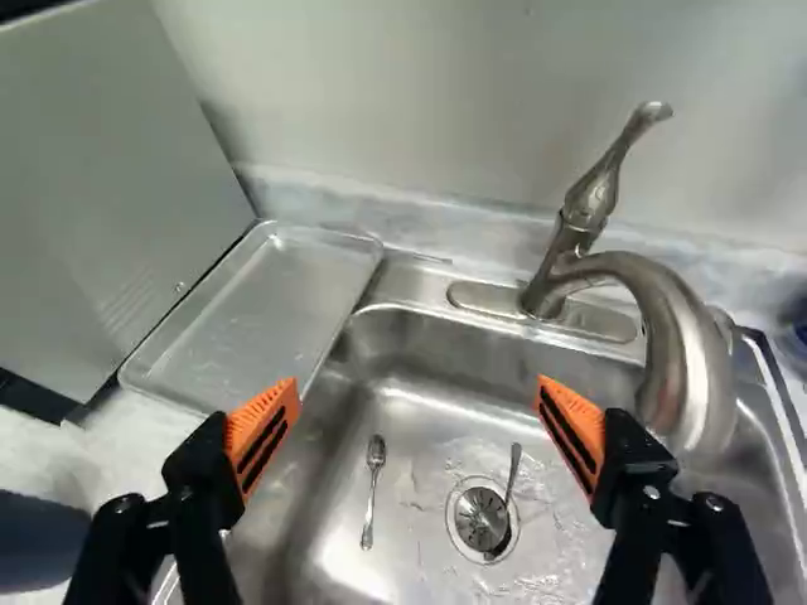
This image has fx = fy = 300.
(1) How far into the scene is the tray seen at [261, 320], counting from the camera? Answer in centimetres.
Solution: ~42.5 centimetres
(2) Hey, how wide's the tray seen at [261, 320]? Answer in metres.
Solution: ~0.322 metres
